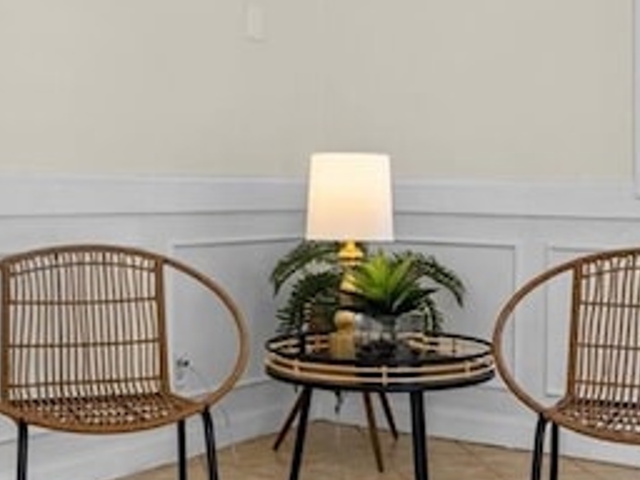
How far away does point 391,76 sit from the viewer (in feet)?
14.5

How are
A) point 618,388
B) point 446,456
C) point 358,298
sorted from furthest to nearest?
1. point 446,456
2. point 358,298
3. point 618,388

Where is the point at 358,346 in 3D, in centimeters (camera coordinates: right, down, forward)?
(10, 28, 309)

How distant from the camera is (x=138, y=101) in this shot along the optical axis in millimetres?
3771

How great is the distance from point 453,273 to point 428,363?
141 centimetres

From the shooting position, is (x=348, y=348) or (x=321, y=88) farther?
(x=321, y=88)

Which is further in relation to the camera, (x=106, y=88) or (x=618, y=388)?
(x=106, y=88)

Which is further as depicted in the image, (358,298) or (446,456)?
(446,456)

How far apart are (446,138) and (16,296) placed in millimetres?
1733

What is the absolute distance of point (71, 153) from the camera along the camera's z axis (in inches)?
139

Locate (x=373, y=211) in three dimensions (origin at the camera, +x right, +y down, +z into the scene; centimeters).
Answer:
(16, -9, 344)

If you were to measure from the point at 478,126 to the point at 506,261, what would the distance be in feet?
1.64

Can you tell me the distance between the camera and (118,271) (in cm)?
351

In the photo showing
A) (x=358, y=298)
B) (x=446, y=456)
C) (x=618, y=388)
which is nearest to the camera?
(x=618, y=388)

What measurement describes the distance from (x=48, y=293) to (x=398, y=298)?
3.25 ft

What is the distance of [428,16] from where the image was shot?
4334 millimetres

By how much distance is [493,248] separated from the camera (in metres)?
4.19

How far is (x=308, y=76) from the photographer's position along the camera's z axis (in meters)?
4.53

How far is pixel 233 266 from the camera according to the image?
419 centimetres

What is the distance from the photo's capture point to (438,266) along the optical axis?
13.6ft

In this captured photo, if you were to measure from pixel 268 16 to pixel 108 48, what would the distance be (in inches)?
33.4

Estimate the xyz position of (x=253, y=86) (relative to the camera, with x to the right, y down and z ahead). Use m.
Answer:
(-0.24, -0.56, 4.26)

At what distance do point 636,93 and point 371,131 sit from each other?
106cm
